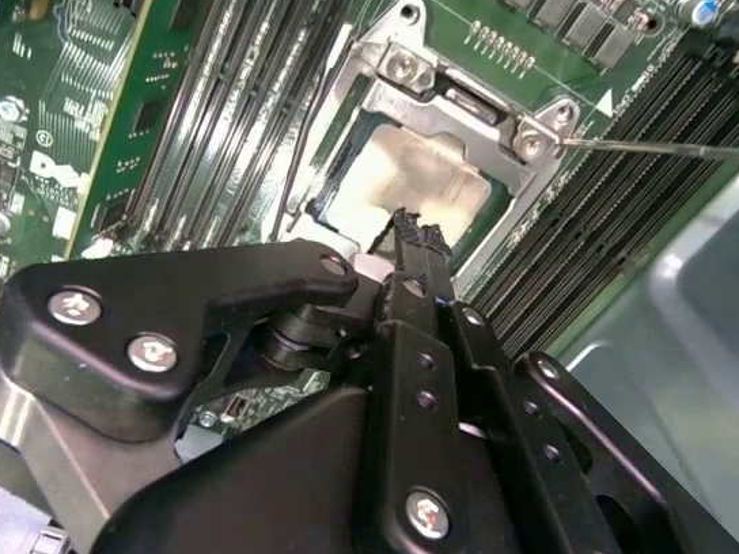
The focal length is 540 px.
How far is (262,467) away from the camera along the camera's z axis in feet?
0.214

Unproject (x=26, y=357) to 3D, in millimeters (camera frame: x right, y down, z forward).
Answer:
(-42, 10, 65)

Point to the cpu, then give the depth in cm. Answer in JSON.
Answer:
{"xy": [416, 177], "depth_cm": 16.9}

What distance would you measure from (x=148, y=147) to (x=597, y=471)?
14.6cm

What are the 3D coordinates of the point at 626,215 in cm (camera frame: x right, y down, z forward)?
(8.7, -2.1, 18.2)

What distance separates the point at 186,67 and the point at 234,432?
0.516ft

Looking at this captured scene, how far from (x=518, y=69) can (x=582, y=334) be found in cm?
10.5

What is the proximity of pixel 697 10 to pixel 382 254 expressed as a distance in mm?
107

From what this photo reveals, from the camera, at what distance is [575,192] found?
0.176 meters

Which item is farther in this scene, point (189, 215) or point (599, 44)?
point (189, 215)

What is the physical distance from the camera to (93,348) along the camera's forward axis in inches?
2.55

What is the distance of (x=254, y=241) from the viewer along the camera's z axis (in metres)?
0.189

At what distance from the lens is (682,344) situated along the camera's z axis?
0.170m

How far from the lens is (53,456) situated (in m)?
0.065

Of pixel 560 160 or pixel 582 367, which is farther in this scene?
pixel 582 367

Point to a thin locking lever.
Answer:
(701, 151)

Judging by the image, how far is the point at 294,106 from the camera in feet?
0.536

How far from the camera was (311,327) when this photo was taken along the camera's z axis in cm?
10.8

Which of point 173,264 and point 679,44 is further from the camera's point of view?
point 679,44
